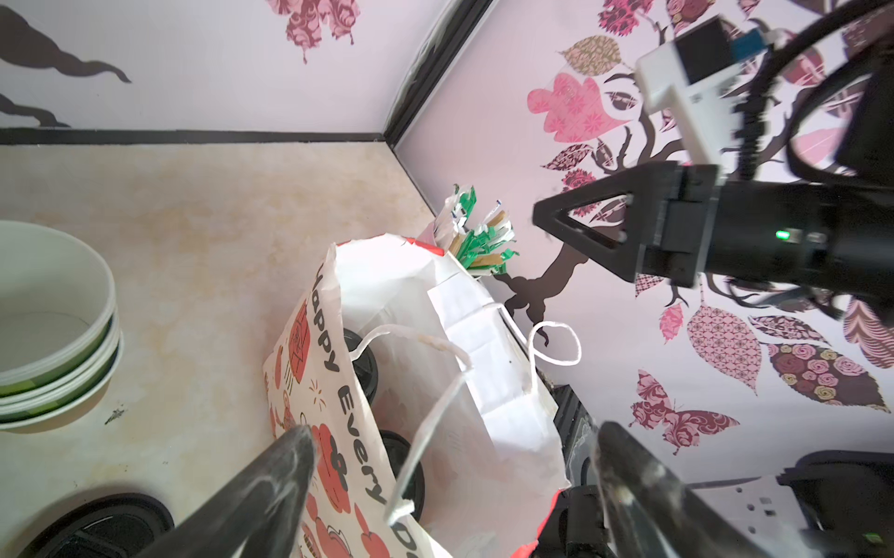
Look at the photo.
Question: Which would a lidar pulse from the camera bounce back from later: the black lid at [116, 524] or the bag handle at [398, 506]?
(A) the bag handle
(B) the black lid
Answer: (B)

Question: If the bag handle at [398, 506] were knocked directly away from the black lid at [116, 524], would it slide toward the right or left edge of the picture?
(A) left
(B) right
Answer: (B)

Question: A robot must accept the correct claim about distance to the camera. Which does it accept: the black lid at [116, 524] is nearer or the bag handle at [398, 506] is nearer?
(A) the black lid is nearer
(B) the bag handle is nearer
Answer: (B)

Question: Suppose the bag handle at [398, 506] and the black lid at [116, 524] swapped positions. From the camera's view, which side of the bag handle at [398, 506] would the black lid at [116, 524] sit on, left or right?
(A) right
(B) left
Answer: (A)

